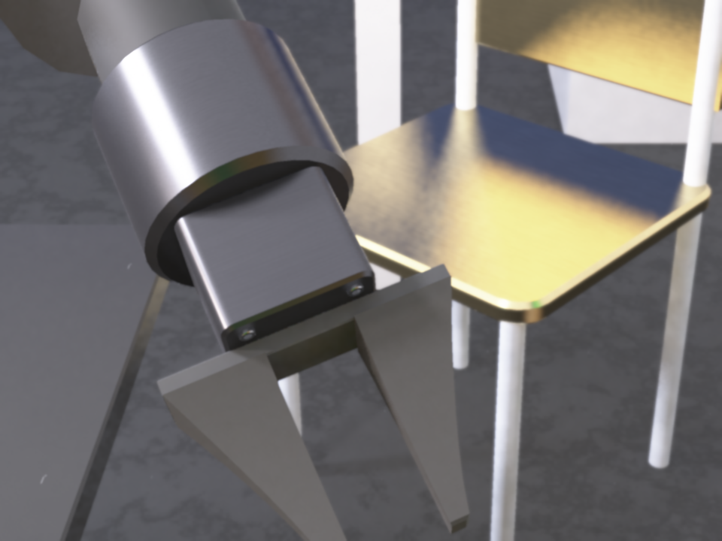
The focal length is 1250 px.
How much distance separates the camera from the surface at x=304, y=276? Maybe 36.2 centimetres.
Straight-line distance, the surface at x=401, y=81 to the surface at x=464, y=417? Estimated: 139.9 centimetres.
what is distance of the surface at x=268, y=80 to the camera Depth: 38.8 centimetres.
How far apart, point to point, are the surface at x=304, y=276 and the surface at x=120, y=14? I get 11.7 centimetres.
The surface at x=120, y=14 nearer to the lens than the surface at x=56, y=281? yep
quick q: the surface at x=401, y=81 under 490 centimetres from the cam? yep
